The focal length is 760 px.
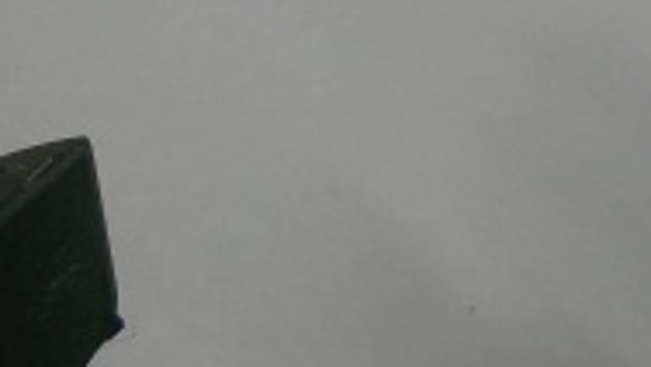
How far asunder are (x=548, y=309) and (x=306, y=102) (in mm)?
78

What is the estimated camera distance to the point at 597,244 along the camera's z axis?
0.501ft

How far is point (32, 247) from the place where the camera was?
0.078m

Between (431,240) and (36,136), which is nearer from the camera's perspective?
(431,240)

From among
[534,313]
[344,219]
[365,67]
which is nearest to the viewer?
[534,313]

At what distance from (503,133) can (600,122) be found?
23mm

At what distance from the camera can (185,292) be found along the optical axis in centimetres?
16.5

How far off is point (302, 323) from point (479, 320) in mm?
36

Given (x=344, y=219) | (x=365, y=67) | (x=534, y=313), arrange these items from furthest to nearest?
(x=365, y=67), (x=344, y=219), (x=534, y=313)

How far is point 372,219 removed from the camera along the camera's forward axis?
6.54 inches

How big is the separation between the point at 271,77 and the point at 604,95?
8.2 cm

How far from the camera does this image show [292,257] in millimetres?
165

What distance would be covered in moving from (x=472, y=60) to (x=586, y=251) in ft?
0.192

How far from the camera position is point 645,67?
17.5 centimetres

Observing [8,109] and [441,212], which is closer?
[441,212]

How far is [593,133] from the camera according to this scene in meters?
0.167

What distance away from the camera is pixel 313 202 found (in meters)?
0.171

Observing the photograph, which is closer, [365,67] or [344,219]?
[344,219]

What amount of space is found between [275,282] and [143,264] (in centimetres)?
3.0

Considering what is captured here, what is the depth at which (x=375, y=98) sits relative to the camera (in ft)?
0.605

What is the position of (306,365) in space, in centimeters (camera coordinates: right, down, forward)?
(-0.3, 3.6, 15.1)

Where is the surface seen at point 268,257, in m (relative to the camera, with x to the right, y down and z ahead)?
(-0.011, 0.016, 0.166)

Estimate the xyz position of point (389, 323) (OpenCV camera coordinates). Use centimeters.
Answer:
(1.3, 2.8, 15.2)
